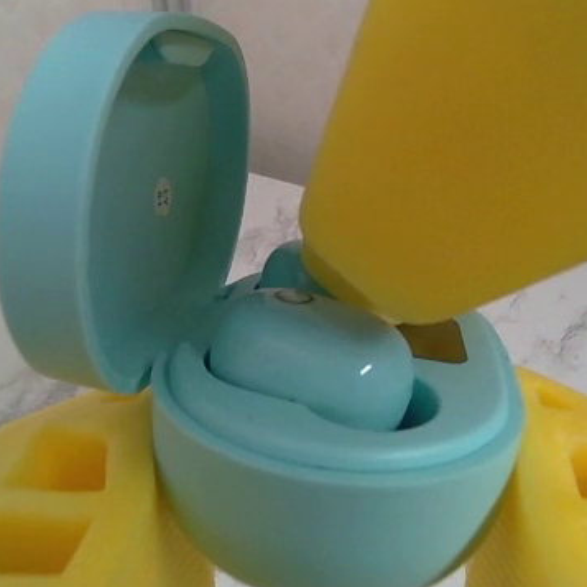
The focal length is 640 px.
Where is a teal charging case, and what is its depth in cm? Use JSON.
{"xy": [124, 175], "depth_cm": 7.3}
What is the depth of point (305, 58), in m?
0.765
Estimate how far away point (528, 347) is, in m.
0.539
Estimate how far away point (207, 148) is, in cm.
9.7
